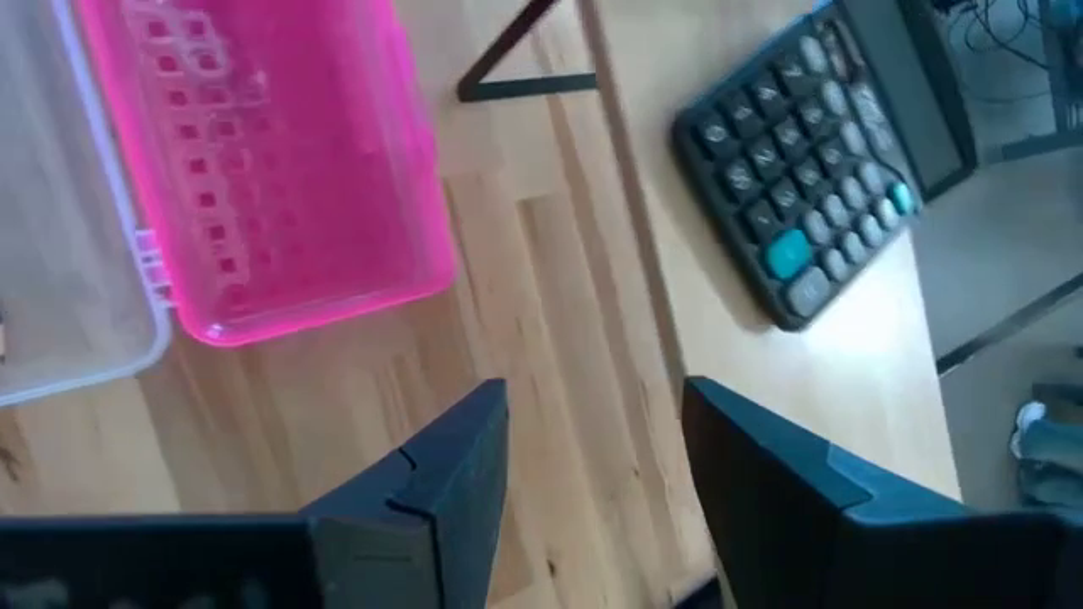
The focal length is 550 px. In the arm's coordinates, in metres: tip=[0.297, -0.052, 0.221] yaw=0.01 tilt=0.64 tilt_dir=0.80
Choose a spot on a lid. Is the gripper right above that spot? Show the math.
Lid: at (85, 313)
Where the gripper would land: (379, 366)
Offset right in the picture: about -0.135 m
Offset up in the picture: about 0.025 m
Picture right, in the arm's axes = (cos(yaw), sin(yaw)) = (cos(0.01), sin(0.01)) = (1.000, 0.010)
Picture up, in the arm's axes = (-sin(yaw), cos(yaw)) = (-0.010, 1.000)
Move = offset right * picture right + offset up * picture up = -0.135 * (1.000, 0.010) + 0.025 * (-0.010, 1.000) = (-0.135, 0.024) m
Goal = tip + move = (0.297, -0.052) + (-0.135, 0.024) = (0.162, -0.028) m
Distance to move = sqrt((-0.135)^2 + 0.024^2) = 0.137 m
Lined up (within 0.02 m)? 0.137 >= 0.02, so no
